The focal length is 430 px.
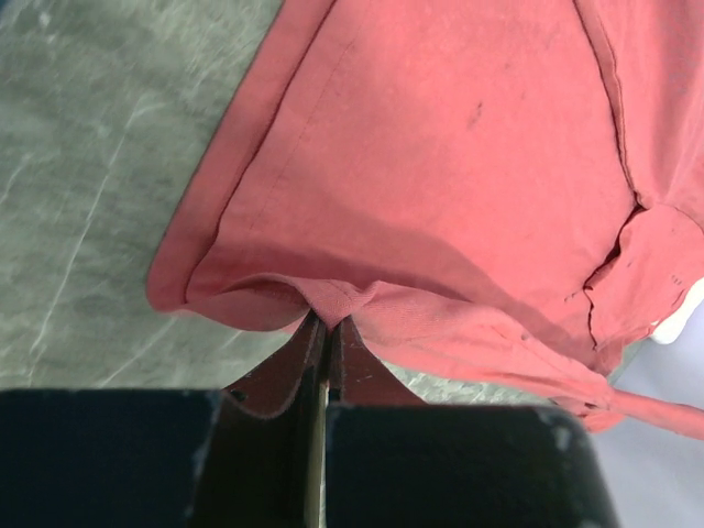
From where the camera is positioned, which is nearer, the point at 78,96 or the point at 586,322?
the point at 78,96

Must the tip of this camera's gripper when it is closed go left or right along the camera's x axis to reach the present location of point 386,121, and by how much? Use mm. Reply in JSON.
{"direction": "right", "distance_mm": 22}

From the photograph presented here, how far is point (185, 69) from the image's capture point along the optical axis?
0.456ft

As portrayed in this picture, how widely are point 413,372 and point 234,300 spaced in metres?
0.18

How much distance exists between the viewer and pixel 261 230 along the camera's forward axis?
17.6 cm

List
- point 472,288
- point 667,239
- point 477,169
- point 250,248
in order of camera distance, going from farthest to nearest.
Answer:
1. point 667,239
2. point 472,288
3. point 477,169
4. point 250,248

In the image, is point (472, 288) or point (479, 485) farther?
point (472, 288)

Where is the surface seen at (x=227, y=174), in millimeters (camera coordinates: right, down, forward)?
(-46, -34, 159)

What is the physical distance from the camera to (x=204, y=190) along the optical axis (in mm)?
158

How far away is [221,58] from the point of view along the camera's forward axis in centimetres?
14.4

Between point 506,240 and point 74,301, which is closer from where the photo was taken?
point 74,301

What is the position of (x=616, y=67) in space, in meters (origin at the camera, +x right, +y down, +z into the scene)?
(0.167, -0.125, 0.267)

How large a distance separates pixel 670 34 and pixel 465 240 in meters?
0.20

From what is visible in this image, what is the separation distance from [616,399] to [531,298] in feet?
0.55

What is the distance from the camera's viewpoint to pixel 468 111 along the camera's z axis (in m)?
0.22

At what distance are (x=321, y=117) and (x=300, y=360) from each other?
10.9 cm

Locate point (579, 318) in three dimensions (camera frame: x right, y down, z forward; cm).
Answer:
(23.9, 5.4, 44.6)

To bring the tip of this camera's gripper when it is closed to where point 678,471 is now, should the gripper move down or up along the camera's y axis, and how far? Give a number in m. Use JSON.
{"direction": "down", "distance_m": 0.298}

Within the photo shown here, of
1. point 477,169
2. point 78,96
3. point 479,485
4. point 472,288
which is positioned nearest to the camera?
point 479,485

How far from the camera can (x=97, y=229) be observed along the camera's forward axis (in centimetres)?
14.6

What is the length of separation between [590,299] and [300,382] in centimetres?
43.1

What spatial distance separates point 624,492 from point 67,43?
0.88 metres

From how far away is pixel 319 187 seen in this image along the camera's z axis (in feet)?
0.60

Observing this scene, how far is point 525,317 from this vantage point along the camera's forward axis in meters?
0.36

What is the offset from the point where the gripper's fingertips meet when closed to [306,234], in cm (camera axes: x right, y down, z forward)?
(-1.4, -3.2, 4.2)

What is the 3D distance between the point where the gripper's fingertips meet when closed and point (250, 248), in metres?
0.05

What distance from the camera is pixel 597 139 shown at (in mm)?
307
